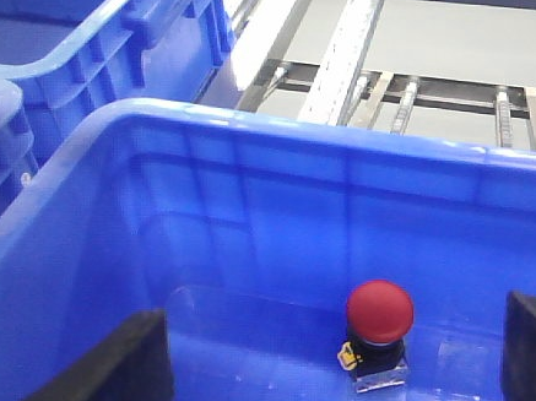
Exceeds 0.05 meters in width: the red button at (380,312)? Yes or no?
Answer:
no
